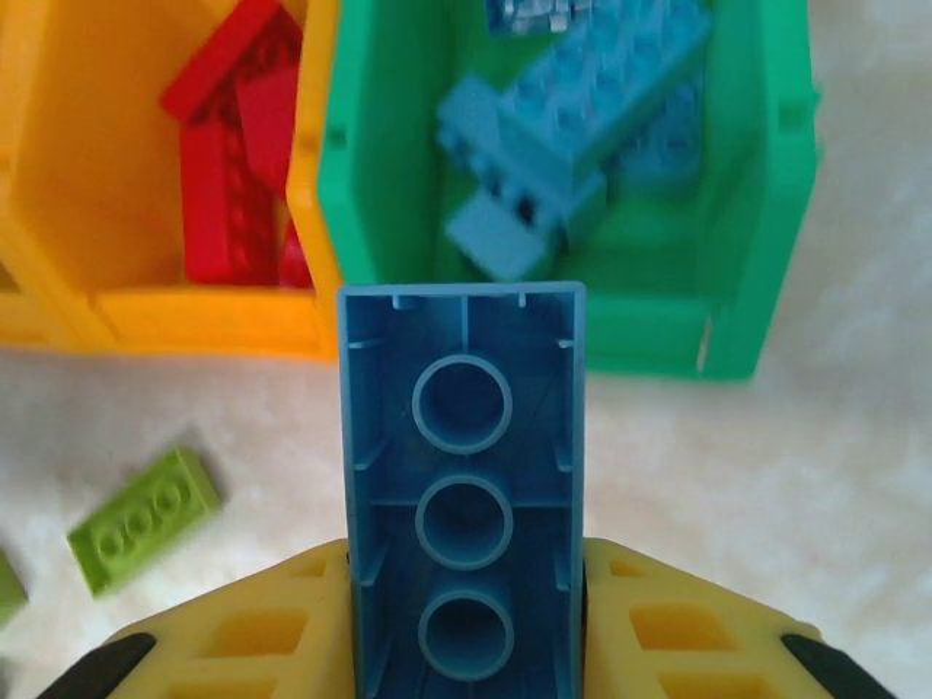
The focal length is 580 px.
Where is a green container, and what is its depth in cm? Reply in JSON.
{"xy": [680, 273], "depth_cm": 20.3}
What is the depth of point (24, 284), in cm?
20.5
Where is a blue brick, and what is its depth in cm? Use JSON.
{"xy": [460, 374], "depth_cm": 8.7}
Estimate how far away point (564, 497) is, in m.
0.08
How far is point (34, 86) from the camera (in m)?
0.19
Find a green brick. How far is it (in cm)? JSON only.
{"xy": [172, 495], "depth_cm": 23.4}
